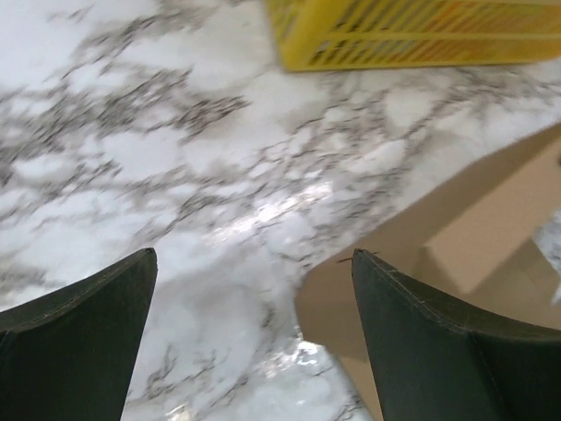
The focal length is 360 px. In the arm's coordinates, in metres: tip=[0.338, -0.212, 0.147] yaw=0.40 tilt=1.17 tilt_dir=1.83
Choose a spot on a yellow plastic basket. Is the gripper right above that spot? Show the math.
Yellow plastic basket: at (328, 28)
Spot straight below the gripper: (203, 284)
Offset right in the picture ≈ 0.070 m
Offset up in the picture ≈ 0.180 m
Picture right, in the arm's axes = (cos(yaw), sin(yaw)) = (cos(0.40), sin(0.40)) = (0.921, 0.389)
Picture up, in the arm's axes = (-sin(yaw), cos(yaw)) = (-0.389, 0.921)
Move = offset right · picture right + offset up · picture up = 0.070 · (0.921, 0.389) + 0.180 · (-0.389, 0.921) = (-0.006, 0.193) m
Target = tip + move = (0.338, -0.212) + (-0.006, 0.193) = (0.332, -0.019) m
Distance to move = √((-0.006)² + 0.193²) = 0.193 m
Lined up (within 0.02 m)? 0.193 ≥ 0.02, so no
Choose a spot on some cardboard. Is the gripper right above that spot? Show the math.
Cardboard: at (463, 240)
Spot straight below the gripper: (203, 284)
Offset right in the picture ≈ 0.110 m
Offset up in the picture ≈ 0.014 m
Picture right, in the arm's axes = (cos(yaw), sin(yaw)) = (cos(0.40), sin(0.40)) = (0.921, 0.389)
Picture up, in the arm's axes = (-sin(yaw), cos(yaw)) = (-0.389, 0.921)
Move = offset right · picture right + offset up · picture up = 0.110 · (0.921, 0.389) + 0.014 · (-0.389, 0.921) = (0.096, 0.056) m
Target = tip + move = (0.338, -0.212) + (0.096, 0.056) = (0.434, -0.156) m
Distance to move = √(0.096² + 0.056²) = 0.111 m
Lined up (within 0.02 m)? 0.111 ≥ 0.02, so no
